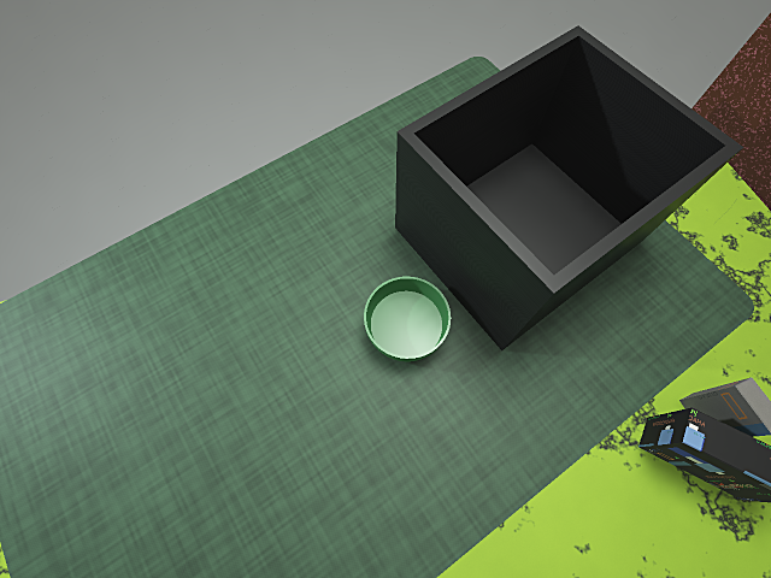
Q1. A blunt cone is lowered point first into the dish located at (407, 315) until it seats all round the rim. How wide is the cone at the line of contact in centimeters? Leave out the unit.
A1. 6.9

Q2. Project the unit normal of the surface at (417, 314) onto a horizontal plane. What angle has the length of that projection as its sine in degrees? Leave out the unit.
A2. 0

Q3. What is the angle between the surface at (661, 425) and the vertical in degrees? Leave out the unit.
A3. 0

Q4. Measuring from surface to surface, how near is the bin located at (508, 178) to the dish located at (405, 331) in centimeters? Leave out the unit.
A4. 1.7

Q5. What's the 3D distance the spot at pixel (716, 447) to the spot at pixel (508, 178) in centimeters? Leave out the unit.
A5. 28.3

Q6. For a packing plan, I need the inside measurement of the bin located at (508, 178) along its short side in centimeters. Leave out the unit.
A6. 13.9

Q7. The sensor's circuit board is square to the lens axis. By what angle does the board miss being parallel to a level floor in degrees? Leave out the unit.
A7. 23

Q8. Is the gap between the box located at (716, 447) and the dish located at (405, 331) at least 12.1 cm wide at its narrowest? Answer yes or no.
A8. Yes.

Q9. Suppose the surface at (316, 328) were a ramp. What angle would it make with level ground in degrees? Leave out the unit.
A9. 0

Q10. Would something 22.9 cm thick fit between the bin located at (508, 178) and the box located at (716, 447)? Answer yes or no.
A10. No.

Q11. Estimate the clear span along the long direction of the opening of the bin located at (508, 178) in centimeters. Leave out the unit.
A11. 16.7

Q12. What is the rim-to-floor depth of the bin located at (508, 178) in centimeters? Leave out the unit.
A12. 12.4

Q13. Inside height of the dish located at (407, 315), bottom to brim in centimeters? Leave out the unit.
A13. 2.1

